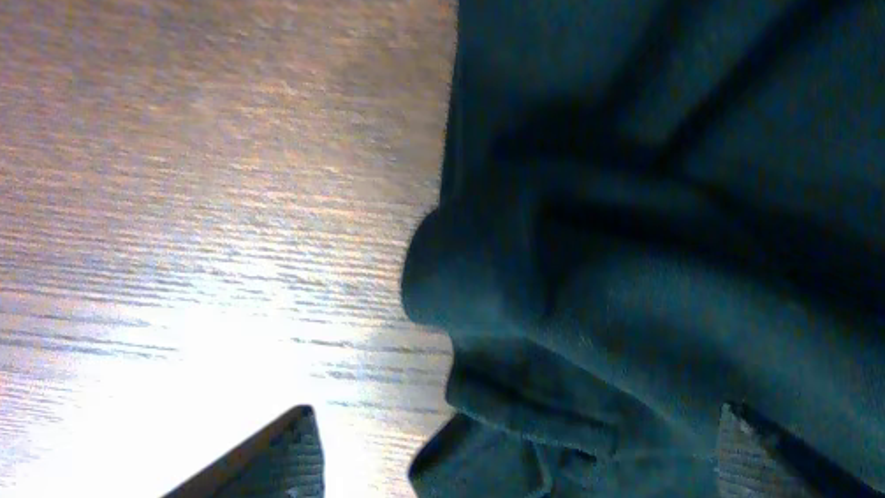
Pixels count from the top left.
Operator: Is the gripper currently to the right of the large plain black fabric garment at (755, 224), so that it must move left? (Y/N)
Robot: N
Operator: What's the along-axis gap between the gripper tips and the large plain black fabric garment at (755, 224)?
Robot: About 5.7 cm along the axis.
